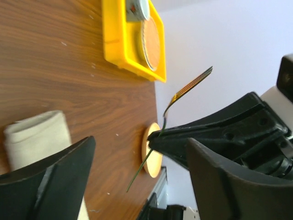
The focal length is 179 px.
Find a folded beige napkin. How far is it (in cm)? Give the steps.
Position in the image: (39, 137)
Opposite edges: (6, 149), (67, 129)
Span in the image = √((67 - 6)² + (149 - 129)²) = 64 px
True span ≈ 8.3 cm
Distance = focal length · true span / span in the image = 179 · 8.3 / 64 = 23.2 cm
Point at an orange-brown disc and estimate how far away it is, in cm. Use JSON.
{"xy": [151, 43], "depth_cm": 63.0}
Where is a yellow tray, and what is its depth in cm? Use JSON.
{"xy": [112, 41], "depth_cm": 40.0}
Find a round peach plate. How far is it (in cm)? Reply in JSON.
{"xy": [153, 164], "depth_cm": 69.0}
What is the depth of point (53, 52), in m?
0.281
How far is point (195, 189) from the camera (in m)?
0.120
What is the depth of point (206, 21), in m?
0.738
